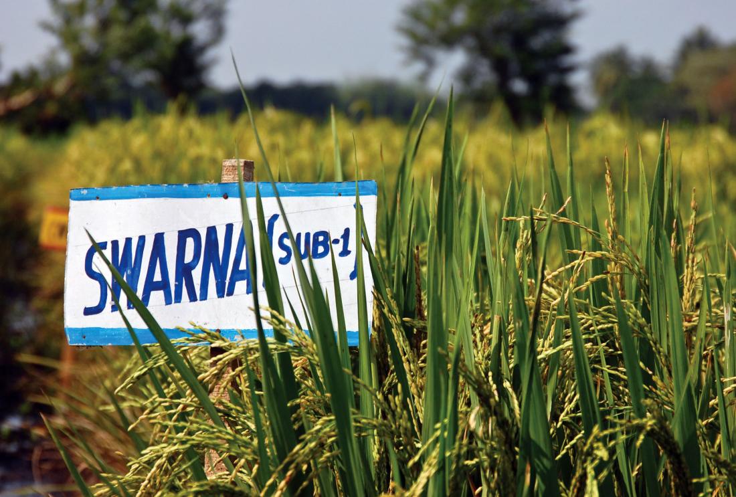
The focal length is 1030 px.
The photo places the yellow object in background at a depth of 4.1 m.
